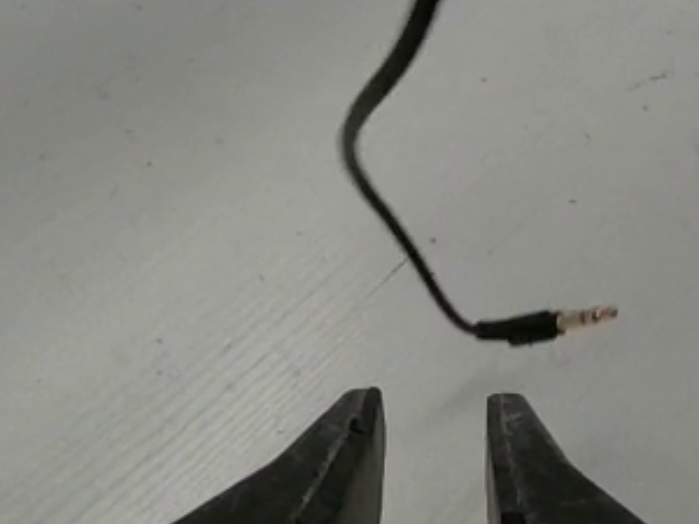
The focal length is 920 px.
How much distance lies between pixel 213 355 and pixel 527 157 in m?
0.118

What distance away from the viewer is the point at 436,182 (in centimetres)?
29.4

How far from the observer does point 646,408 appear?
0.781 feet

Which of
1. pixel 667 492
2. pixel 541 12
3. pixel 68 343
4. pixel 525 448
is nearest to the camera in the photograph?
pixel 525 448

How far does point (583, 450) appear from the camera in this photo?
233mm

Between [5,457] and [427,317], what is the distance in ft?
0.390

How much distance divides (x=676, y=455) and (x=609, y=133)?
0.383 feet

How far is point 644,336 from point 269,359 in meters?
0.106

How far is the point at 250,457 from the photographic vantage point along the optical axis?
24.4 cm

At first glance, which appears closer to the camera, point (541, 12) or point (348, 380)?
point (348, 380)

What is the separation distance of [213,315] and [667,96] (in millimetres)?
169

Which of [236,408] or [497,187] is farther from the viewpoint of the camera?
[497,187]

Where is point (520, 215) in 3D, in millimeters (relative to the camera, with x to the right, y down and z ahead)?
(54, -14, 283)

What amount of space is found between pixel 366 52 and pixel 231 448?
0.157 m

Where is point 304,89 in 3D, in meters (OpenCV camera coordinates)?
(-0.015, -0.059, 0.325)

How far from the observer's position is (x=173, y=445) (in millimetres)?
248

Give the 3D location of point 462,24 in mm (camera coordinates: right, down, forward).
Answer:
(42, -87, 339)

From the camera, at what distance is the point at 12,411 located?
0.260 meters

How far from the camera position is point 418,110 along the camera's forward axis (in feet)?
1.031

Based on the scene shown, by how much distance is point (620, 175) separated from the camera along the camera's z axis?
0.288m

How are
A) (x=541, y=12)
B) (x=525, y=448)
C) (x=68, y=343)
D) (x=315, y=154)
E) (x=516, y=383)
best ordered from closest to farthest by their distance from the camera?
(x=525, y=448), (x=516, y=383), (x=68, y=343), (x=315, y=154), (x=541, y=12)

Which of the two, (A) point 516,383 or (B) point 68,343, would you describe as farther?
(B) point 68,343

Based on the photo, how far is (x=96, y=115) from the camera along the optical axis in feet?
1.072
